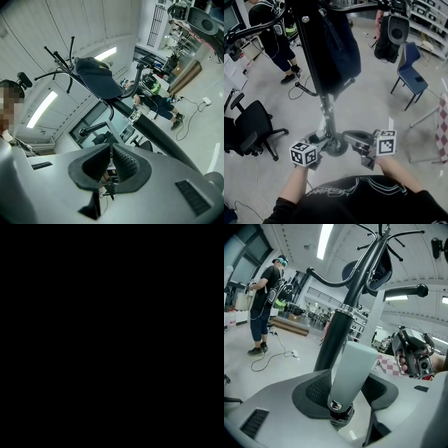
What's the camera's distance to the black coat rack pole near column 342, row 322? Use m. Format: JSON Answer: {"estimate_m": 0.14}
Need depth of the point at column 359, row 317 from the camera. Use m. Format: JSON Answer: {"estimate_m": 3.56}
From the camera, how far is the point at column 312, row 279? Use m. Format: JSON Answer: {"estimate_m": 5.81}
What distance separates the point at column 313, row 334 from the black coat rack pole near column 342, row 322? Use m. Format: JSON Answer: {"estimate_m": 3.28}
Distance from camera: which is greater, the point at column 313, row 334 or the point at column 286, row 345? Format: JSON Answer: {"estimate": "point at column 313, row 334"}
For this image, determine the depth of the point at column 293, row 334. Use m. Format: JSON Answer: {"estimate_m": 2.33}
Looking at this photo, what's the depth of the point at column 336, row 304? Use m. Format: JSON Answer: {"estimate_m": 7.04}
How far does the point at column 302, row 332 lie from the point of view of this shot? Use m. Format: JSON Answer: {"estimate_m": 2.59}
